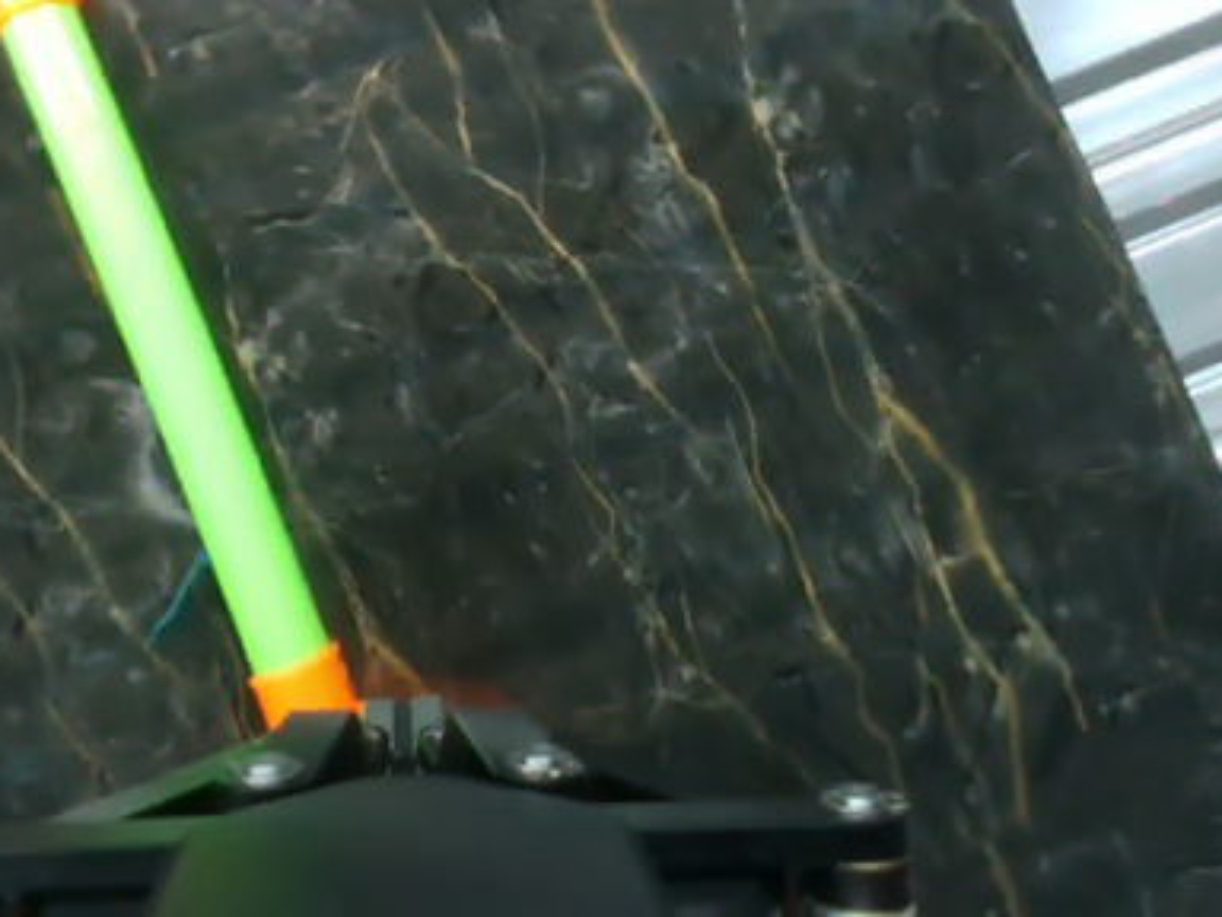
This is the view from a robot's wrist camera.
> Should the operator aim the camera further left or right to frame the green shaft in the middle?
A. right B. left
B. left
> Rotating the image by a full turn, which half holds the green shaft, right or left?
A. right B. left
B. left
